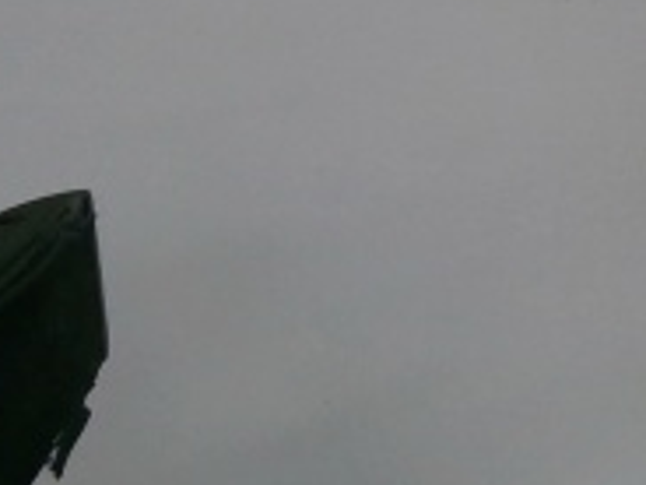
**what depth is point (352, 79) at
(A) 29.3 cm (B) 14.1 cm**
(A) 29.3 cm

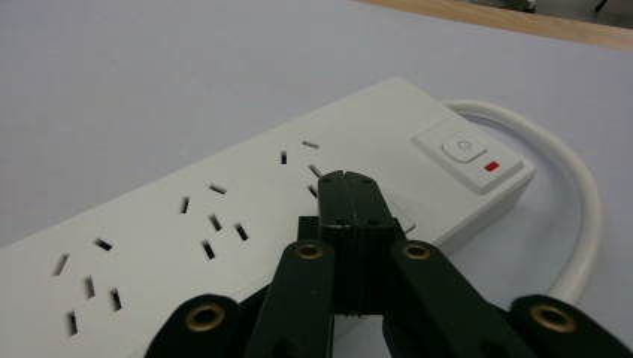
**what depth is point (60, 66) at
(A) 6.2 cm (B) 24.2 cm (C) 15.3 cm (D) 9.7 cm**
(B) 24.2 cm

